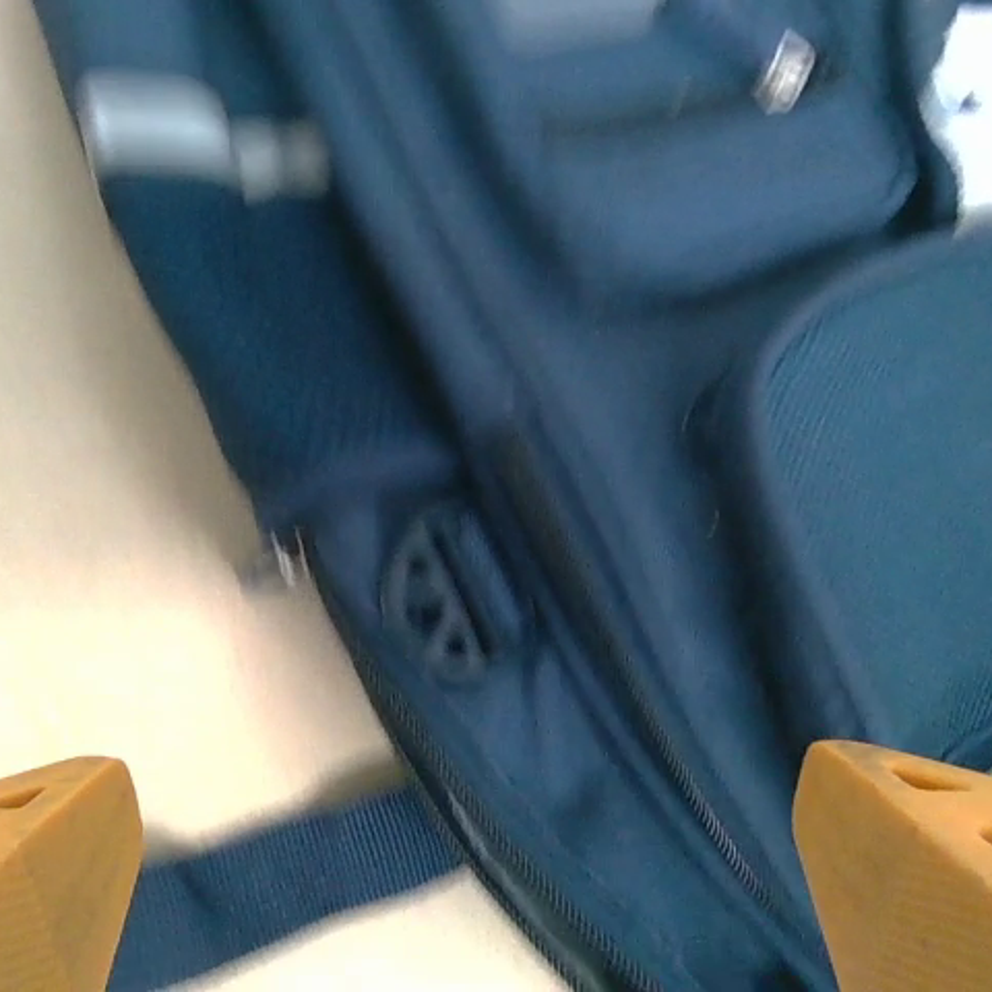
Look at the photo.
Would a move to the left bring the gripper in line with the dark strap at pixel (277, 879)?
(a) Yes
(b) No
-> a
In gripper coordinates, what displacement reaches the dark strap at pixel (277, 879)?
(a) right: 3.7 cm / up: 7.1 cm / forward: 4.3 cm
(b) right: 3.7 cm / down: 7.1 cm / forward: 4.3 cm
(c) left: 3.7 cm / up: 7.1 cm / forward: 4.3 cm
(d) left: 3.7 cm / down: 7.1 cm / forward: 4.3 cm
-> d
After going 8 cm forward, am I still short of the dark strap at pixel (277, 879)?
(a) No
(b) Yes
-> a
